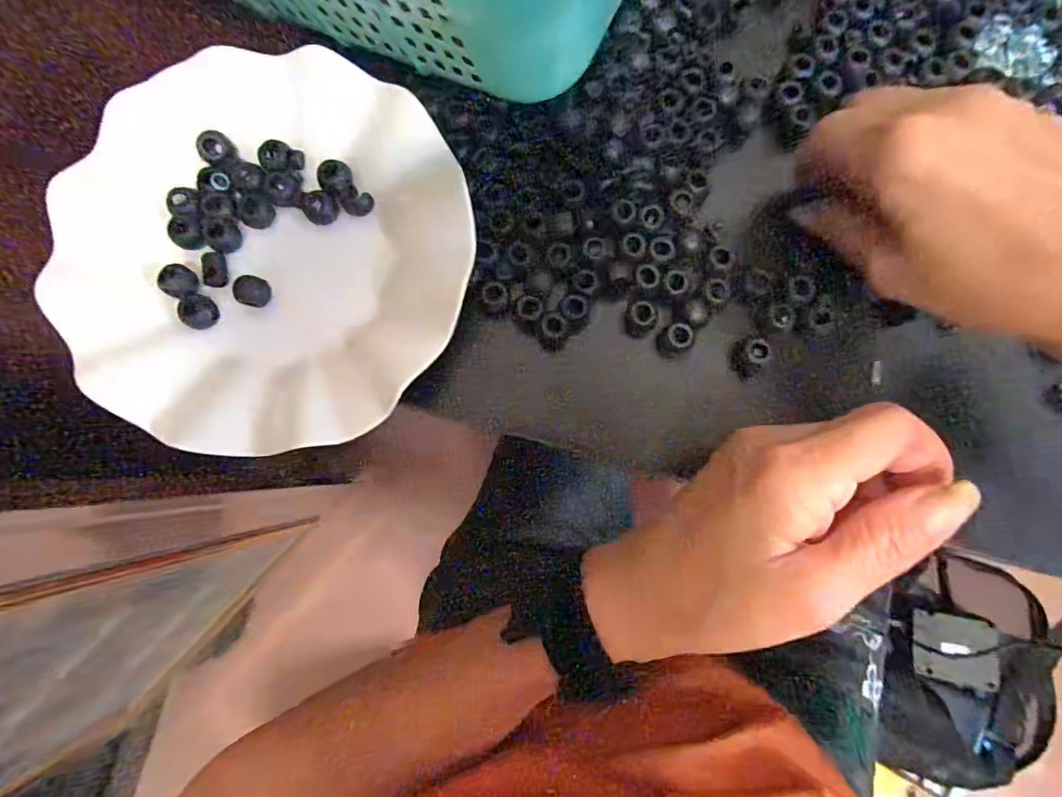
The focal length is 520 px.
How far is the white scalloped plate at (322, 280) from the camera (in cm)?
24.1
